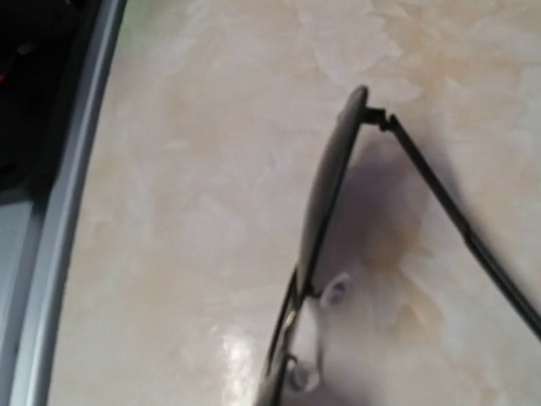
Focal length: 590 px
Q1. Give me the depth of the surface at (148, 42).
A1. ~258 millimetres

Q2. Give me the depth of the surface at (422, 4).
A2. ~224 millimetres

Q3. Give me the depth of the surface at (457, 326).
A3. ~158 millimetres

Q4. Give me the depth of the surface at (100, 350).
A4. ~185 millimetres

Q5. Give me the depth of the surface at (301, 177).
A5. ~198 millimetres

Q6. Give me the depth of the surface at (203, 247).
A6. ~195 millimetres

